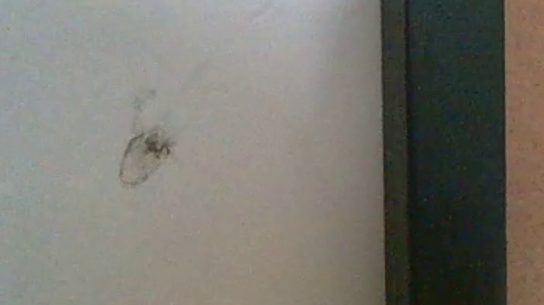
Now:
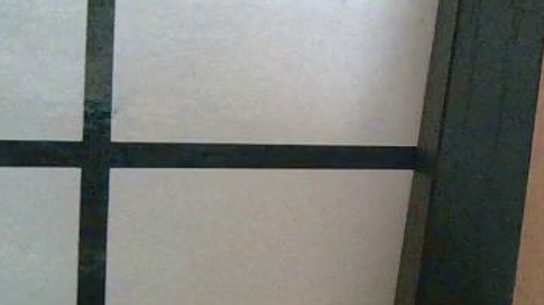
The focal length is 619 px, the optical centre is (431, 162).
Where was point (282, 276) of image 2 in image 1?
out of view
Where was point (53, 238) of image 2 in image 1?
out of view
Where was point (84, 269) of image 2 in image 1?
out of view
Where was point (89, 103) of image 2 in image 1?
out of view
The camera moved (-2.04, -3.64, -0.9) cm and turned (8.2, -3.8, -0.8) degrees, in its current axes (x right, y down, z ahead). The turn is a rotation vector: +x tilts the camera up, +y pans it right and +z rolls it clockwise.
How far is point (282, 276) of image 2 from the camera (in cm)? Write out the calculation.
Same point in image 1: out of view, so can't triangulate
Estimated depth ~ 9.9 cm
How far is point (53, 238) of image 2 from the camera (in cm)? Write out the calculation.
Same point in image 1: out of view, so can't triangulate
Estimated depth ~ 9.1 cm
